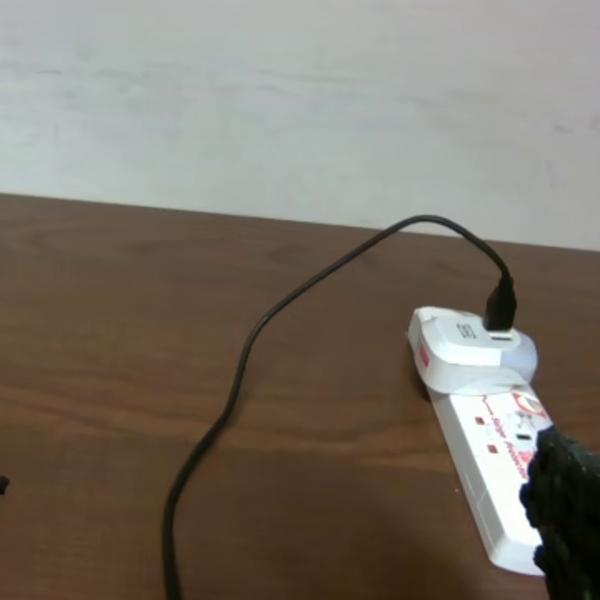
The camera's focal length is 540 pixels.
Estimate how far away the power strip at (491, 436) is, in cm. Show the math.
Physical size: about 6.0 cm
Endpoints: (451, 452), (547, 416)
Size in pixels = sqrt((547 - 451)^2 + (452 - 416)^2) = 103 px
Depth = focal length * physical size / size in pixels = 540 * 6.0 / 103 = 31.5 cm
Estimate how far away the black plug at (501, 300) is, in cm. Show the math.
Physical size: about 4.0 cm
Endpoints: (497, 330), (505, 274)
Size in pixels = sqrt((505 - 497)^2 + (330 - 274)^2) = 57 px
Depth = focal length * physical size / size in pixels = 540 * 4.0 / 57 = 37.9 cm
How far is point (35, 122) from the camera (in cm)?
58.1
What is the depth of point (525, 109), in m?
0.552
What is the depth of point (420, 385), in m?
0.381
